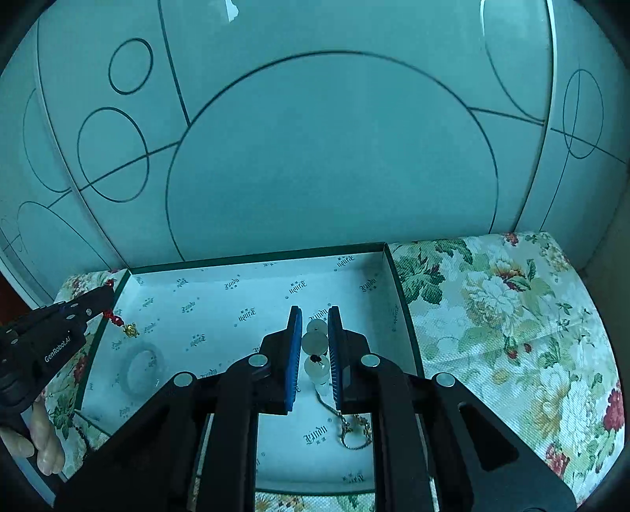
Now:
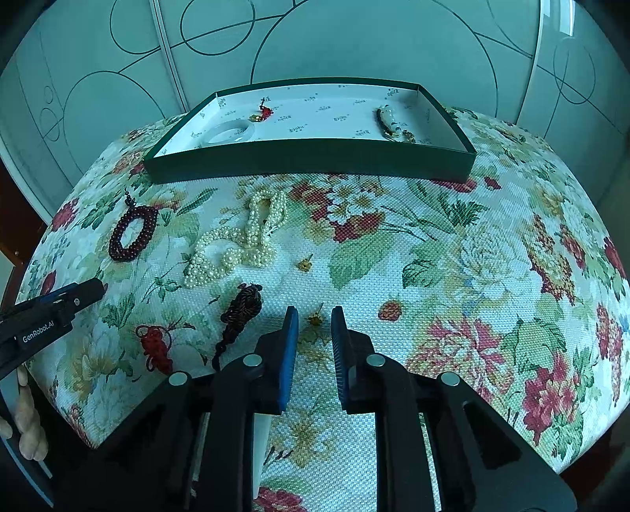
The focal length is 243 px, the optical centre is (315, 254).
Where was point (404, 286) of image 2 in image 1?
out of view
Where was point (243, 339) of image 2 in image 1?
out of view
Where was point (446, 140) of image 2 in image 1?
hidden
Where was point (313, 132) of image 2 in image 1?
hidden
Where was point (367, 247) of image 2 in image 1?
out of view
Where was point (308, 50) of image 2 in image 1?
[224, 190]
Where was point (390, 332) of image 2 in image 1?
out of view
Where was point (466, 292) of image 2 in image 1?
out of view
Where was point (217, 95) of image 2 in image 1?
[131, 272]
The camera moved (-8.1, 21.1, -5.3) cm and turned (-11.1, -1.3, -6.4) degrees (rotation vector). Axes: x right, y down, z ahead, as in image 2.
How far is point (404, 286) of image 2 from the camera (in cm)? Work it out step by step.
In image 1: out of view, so can't triangulate
Estimated depth ≈ 14.2 cm
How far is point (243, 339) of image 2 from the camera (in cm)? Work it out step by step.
In image 1: out of view, so can't triangulate
Estimated depth ≈ 12.9 cm
